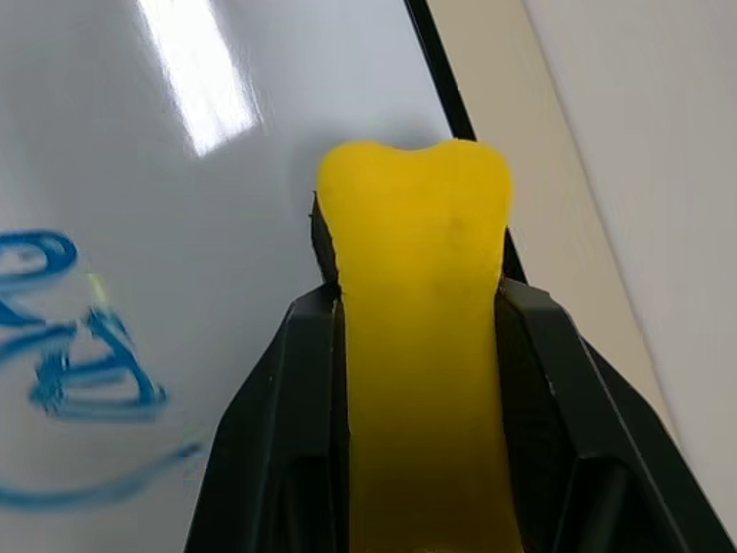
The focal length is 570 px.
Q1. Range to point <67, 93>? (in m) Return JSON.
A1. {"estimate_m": 0.098}

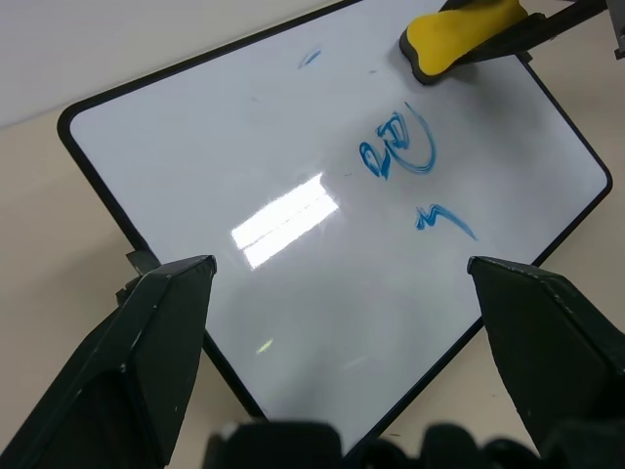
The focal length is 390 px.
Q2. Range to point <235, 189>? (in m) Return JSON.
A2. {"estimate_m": 0.181}

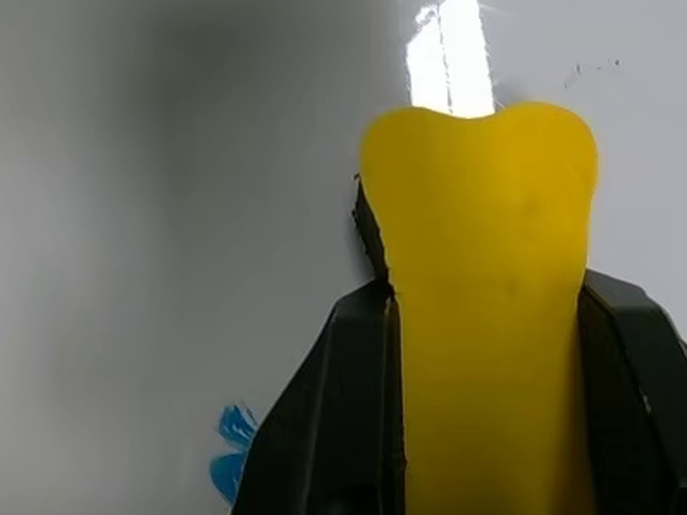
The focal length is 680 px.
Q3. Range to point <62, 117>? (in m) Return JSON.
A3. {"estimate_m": 0.119}

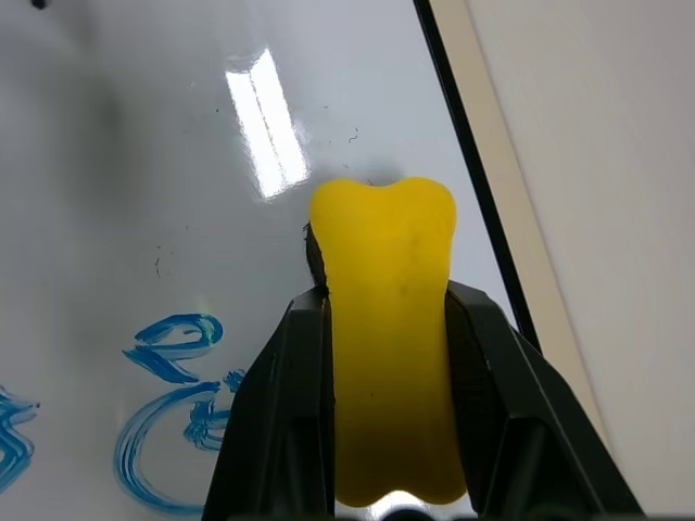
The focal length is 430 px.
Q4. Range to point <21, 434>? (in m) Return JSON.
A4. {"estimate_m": 0.101}

